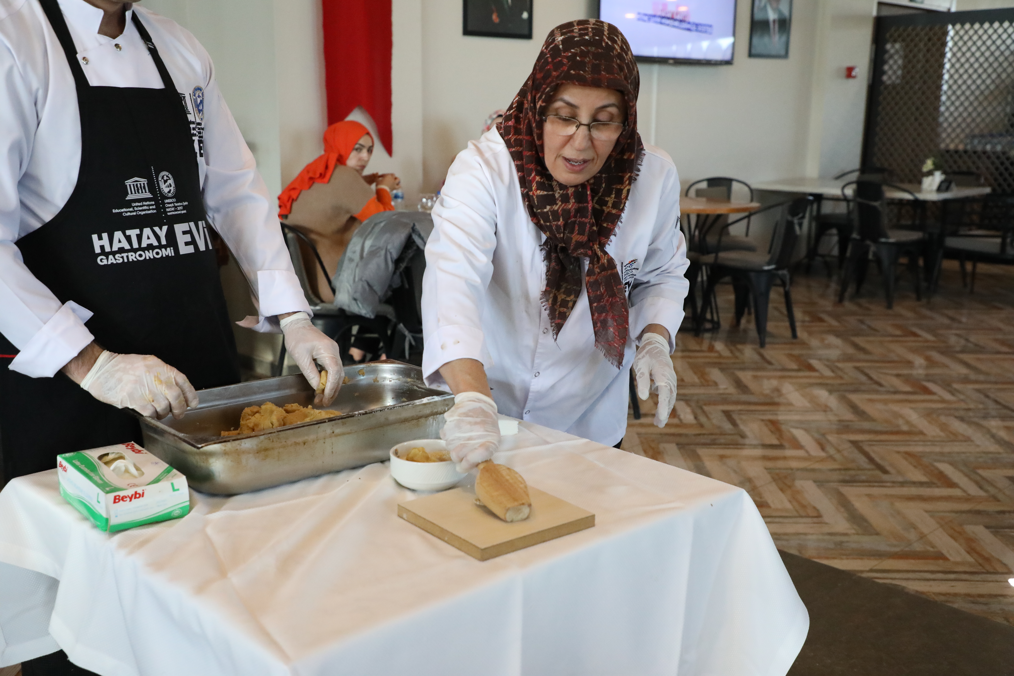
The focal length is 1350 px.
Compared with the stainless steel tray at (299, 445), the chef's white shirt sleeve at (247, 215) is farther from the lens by 0.53 m.
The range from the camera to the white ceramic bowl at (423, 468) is 2.06 m.
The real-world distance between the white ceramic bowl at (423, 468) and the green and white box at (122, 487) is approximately 0.44 m.
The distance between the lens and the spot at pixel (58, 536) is 1.99 m.
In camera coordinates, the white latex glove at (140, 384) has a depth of 2.11 m.
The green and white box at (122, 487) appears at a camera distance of 1.91 m.
